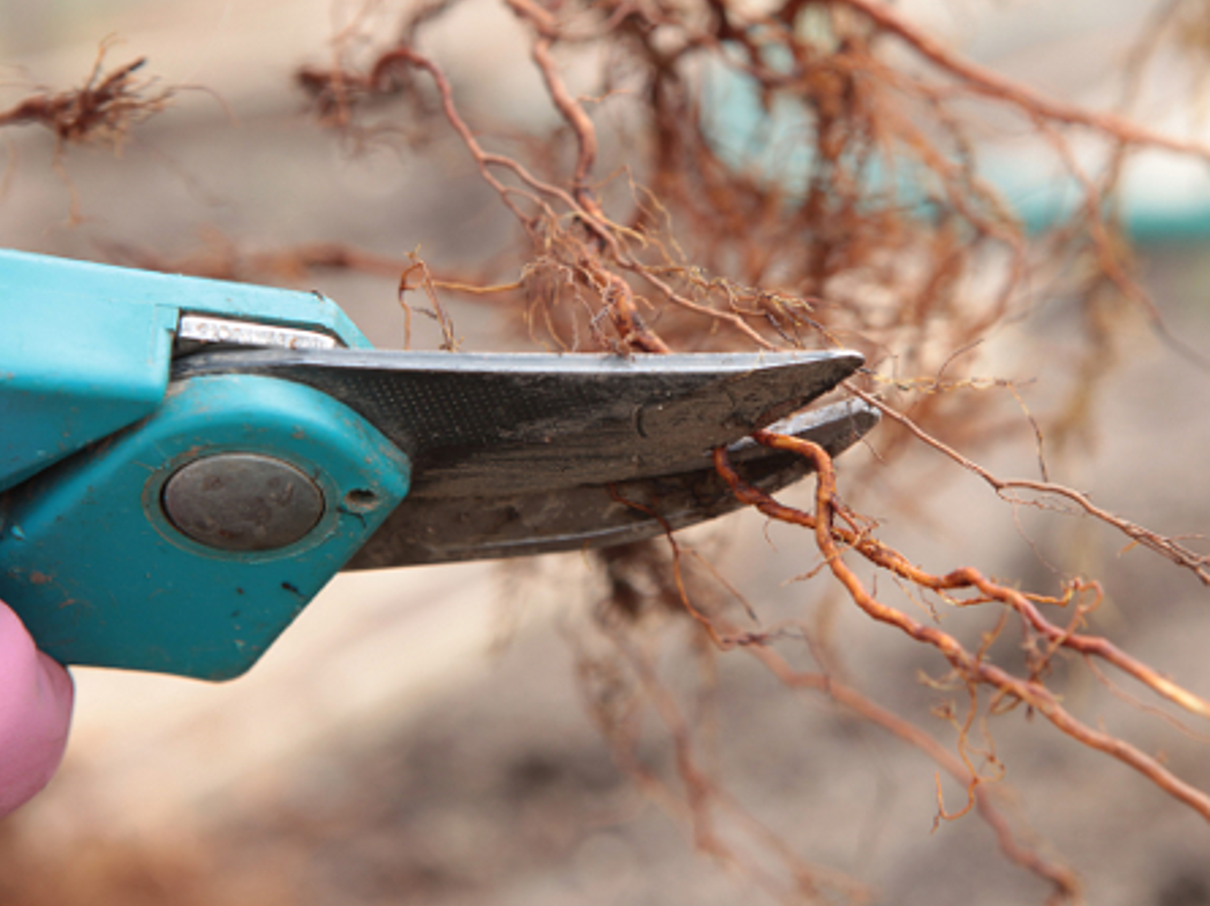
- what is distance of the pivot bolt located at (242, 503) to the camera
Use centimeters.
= 11.1
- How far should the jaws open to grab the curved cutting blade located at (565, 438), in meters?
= 0.018
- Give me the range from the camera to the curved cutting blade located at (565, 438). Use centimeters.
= 11.4
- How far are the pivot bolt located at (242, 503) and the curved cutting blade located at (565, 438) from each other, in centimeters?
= 3.0
